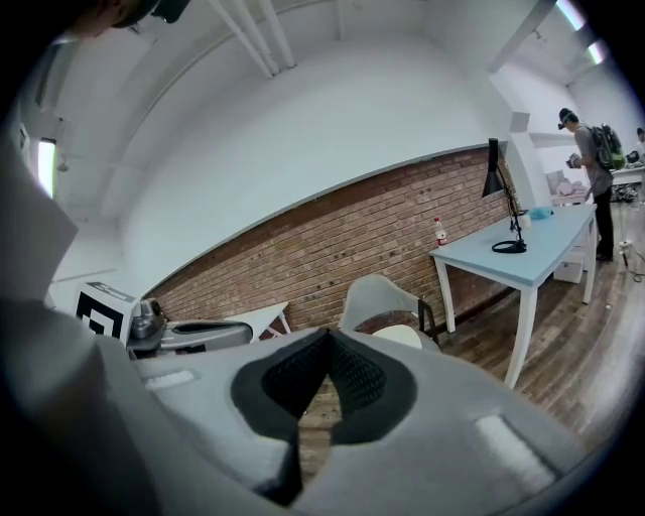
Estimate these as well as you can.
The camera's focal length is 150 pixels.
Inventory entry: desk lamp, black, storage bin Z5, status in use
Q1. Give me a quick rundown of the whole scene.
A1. It's a wide fisheye view of a white room with a brick lower wall and a wood-look floor, with grey gripper jaws in the foreground. A pale blue-topped table with a black lamp stands on the right, and a light grey chair sits near the middle. A person wearing a backpack is standing at the far right.

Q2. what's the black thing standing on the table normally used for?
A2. It's a desk lamp, used to light up a work area.

Q3. Work out whether the chair located at (x=381, y=293) or the point located at (x=400, y=336) is the more distant one.
A3. The chair

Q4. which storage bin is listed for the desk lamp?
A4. The desk lamp is listed under storage bin Z5.

